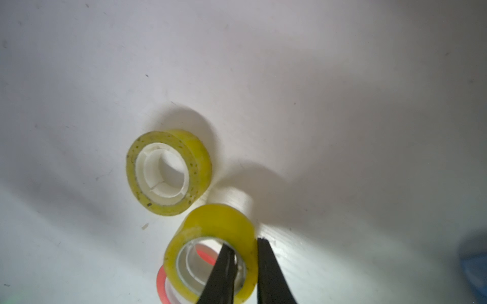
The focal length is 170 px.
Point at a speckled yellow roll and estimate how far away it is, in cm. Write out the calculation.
Location: (178, 140)
Endpoints: (165, 131), (172, 215)
Size in pixels = √((172 − 165)² + (215 − 131)²) = 84 px
Actual size ≈ 4.7 cm
Distance from the camera = focal length × actual size / size in pixels = 170 × 4.7 / 84 = 9.5 cm
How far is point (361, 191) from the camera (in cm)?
9.2
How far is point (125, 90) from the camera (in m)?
0.110
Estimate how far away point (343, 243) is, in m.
0.100
